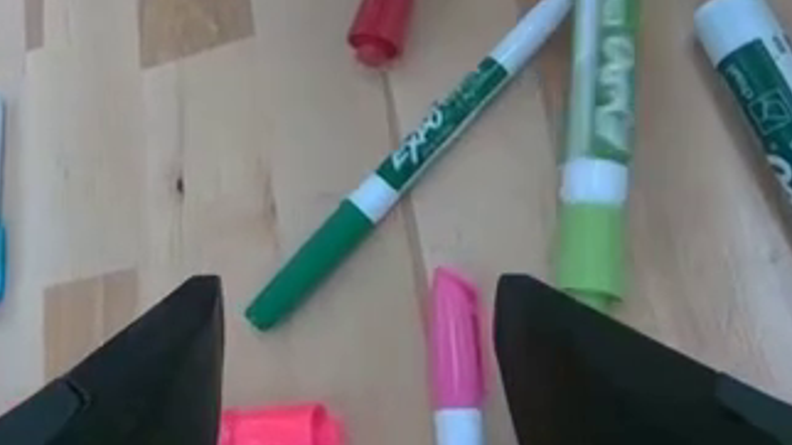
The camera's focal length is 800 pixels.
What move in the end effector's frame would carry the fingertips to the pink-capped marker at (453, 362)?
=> 3.4cm to the right, 6.6cm down and 8.2cm forward
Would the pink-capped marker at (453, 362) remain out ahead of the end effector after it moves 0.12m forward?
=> No
